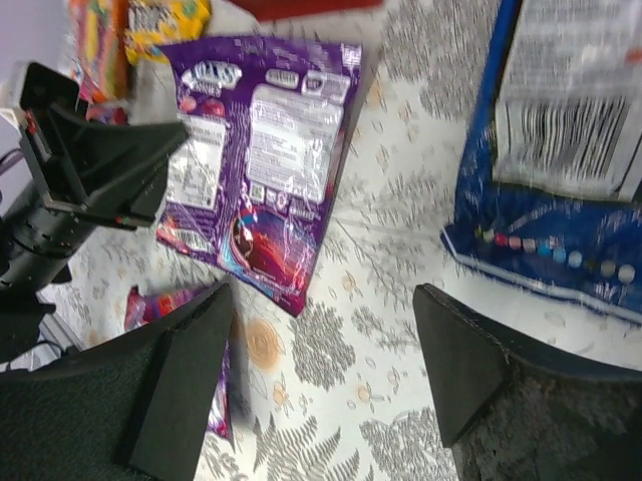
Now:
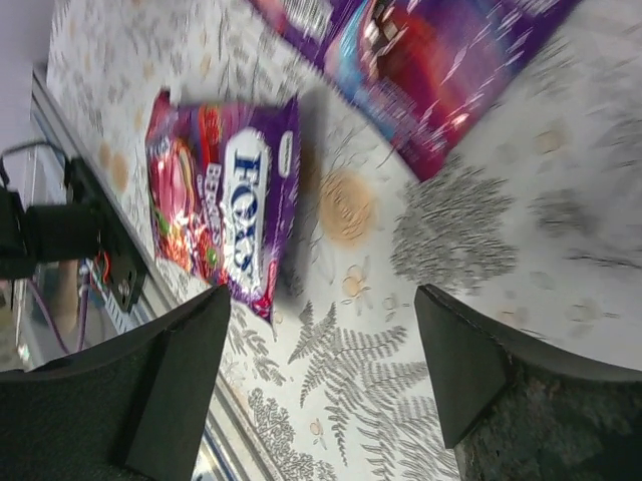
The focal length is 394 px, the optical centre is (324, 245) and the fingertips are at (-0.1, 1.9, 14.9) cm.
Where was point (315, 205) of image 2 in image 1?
[244, 346]
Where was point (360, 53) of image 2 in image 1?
[236, 257]
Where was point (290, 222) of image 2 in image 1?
[228, 362]
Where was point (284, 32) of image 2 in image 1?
[189, 253]
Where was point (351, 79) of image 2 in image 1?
[237, 270]
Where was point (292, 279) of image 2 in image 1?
[242, 403]
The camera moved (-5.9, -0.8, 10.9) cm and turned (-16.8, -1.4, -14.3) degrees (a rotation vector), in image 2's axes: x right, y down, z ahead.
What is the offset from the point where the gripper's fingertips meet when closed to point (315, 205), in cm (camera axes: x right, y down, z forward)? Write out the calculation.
Match in image 1: (244, 346)
Lens distortion: small
With the camera's turn undone = (244, 346) rotated by (16.8, 1.4, 14.3) degrees = (248, 208)
Parallax in x = 248 - 315 = -67 px
Pixels from centre = 248 - 324 = -76 px
Depth = (focal length * move right - pixels from centre * move ahead) / parallax = (394 * (-5.9) - (-76) * 10.9) / (-67) = (-2324.6 - (-828.4)) / (-67) = -1496.2 / (-67) = 22.3 cm
Right of the camera = (x - centre x) * depth / focal length = (315 - 324) * 22.3 / 394 = -0.5 cm
Down from the camera = (y - centre y) * depth / focal length = (205 - 245) * 22.3 / 394 = -2.3 cm
From the fingertips = (right, down, depth) - fingertips = (-0.5, -2.3, 22.3) - (-0.1, 1.9, 14.9) = (-0.4, -4.2, 7.4) cm
Would closing now pinch that exact spot? no
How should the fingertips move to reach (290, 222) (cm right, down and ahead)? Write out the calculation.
Match in image 1: (228, 362)
Lens distortion: small
With the camera's turn undone = (228, 362) rotated by (16.8, 1.4, 14.3) degrees = (230, 219)
Parallax in x = 230 - 290 = -60 px
Pixels from centre = 230 - 324 = -94 px
Depth = (focal length * move right - pixels from centre * move ahead) / parallax = (394 * (-5.9) - (-94) * 10.9) / (-60) = (-2324.6 - (-1024.6)) / (-60) = -1300 / (-60) = 21.7 cm
Right of the camera = (x - centre x) * depth / focal length = (290 - 324) * 21.7 / 394 = -1.9 cm
Down from the camera = (y - centre y) * depth / focal length = (222 - 245) * 21.7 / 394 = -1.3 cm
From the fingertips = (right, down, depth) - fingertips = (-1.9, -1.3, 21.7) - (-0.1, 1.9, 14.9) = (-1.8, -3.2, 6.8) cm
Would closing now pinch that exact spot? no
